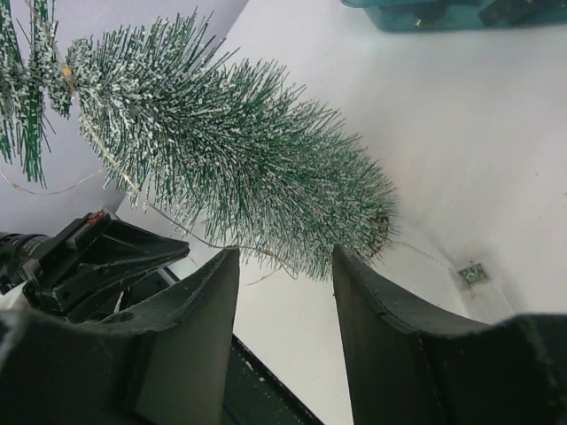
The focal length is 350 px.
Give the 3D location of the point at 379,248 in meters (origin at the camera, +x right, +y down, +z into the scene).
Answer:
(0.103, 0.038, 0.388)

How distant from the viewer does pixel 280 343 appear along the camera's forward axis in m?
0.41

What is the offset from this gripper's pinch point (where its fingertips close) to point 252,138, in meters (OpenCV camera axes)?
(-0.017, -0.058, 0.038)

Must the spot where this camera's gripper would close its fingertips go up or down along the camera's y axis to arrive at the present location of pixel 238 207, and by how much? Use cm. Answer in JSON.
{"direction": "up", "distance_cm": 2.1}

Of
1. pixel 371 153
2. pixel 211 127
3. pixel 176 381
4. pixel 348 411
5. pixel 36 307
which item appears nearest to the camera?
pixel 176 381

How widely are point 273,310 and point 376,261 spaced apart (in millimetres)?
144

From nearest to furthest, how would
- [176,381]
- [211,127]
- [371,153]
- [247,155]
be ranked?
[176,381] < [211,127] < [247,155] < [371,153]

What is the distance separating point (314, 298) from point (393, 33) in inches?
15.40

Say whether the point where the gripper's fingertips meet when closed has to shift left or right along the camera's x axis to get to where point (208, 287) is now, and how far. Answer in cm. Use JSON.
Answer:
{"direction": "left", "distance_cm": 2.1}

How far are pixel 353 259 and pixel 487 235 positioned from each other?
27.7 cm

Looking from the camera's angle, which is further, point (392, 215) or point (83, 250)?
point (392, 215)

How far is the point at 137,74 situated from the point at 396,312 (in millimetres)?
133

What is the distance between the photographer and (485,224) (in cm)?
34.3

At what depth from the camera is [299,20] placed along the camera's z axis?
2.041ft

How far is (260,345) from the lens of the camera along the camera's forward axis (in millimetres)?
428

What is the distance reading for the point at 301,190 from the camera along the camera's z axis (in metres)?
0.23

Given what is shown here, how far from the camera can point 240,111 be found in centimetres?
17.4

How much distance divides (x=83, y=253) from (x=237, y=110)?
22.1 centimetres

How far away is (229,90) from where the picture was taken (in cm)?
16.7

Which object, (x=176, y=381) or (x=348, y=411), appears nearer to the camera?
(x=176, y=381)

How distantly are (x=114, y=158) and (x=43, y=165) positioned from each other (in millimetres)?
624

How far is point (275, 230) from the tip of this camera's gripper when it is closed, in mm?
95

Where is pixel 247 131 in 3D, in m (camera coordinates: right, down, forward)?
(-0.021, -0.044, 0.183)

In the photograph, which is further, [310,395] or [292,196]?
[310,395]

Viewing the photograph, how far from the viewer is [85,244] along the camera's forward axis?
1.014 feet

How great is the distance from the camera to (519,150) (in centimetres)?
35.0

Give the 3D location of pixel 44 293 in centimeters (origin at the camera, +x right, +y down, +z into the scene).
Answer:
(-18.8, 6.1, 26.5)
